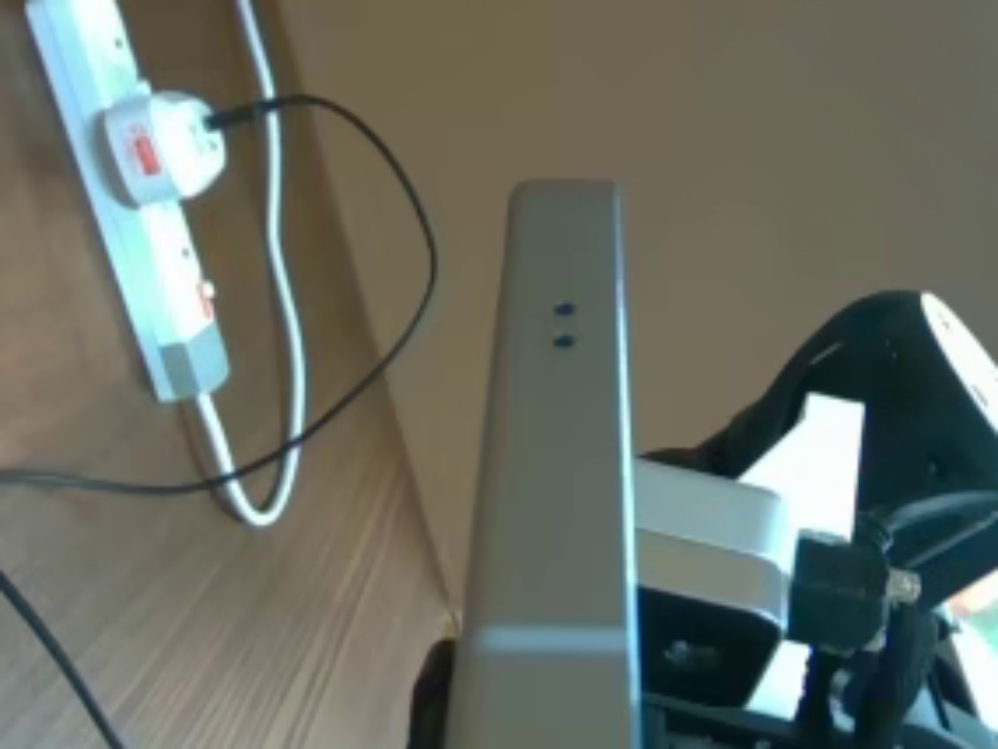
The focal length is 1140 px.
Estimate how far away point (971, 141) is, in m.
0.922
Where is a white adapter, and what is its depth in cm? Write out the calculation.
Pixel: (148, 148)
Edge pixels: (93, 205), (222, 160)
Apparent size = √((222 − 93)² + (205 − 160)²) = 137 px
True size ≈ 6.5 cm
Distance = focal length × true size ÷ apparent size = 1140 × 6.5 ÷ 137 = 54.1 cm
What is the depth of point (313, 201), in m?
0.893
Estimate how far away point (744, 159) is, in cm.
92.4
